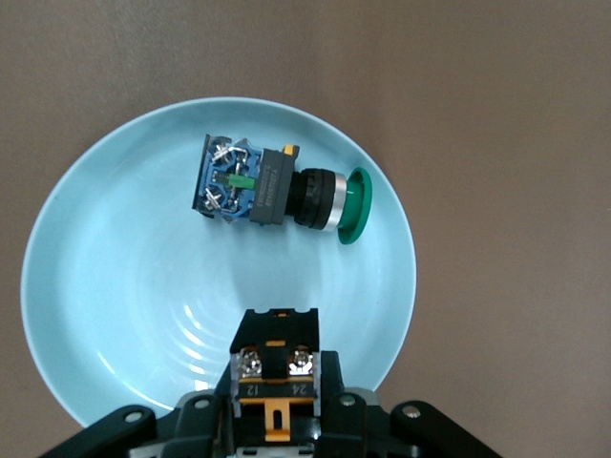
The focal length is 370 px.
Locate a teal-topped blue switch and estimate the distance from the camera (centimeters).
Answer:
[277, 188], 16.3 centimeters

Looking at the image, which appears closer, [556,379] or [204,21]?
[204,21]

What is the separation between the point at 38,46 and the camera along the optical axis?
159 mm

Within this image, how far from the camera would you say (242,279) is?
19.3 cm

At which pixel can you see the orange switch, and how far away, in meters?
(277,356), 0.118 meters

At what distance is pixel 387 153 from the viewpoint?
0.671 feet

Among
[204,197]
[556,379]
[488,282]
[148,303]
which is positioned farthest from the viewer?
[556,379]

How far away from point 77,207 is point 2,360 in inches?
3.29

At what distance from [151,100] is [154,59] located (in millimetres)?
19

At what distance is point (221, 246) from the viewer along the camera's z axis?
0.617ft

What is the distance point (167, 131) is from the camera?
0.549 feet

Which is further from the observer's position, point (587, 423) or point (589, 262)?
point (587, 423)

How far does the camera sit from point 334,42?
0.189m

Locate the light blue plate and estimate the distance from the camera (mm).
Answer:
(115,315), 180 mm

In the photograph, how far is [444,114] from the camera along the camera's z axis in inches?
8.24

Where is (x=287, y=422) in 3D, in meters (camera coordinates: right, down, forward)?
(-0.007, 0.062, 0.120)

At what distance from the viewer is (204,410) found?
0.370 ft

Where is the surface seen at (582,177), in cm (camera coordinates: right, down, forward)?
(18.0, -3.6, 24.0)

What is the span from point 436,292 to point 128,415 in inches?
6.97

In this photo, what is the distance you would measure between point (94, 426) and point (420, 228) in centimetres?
17.8
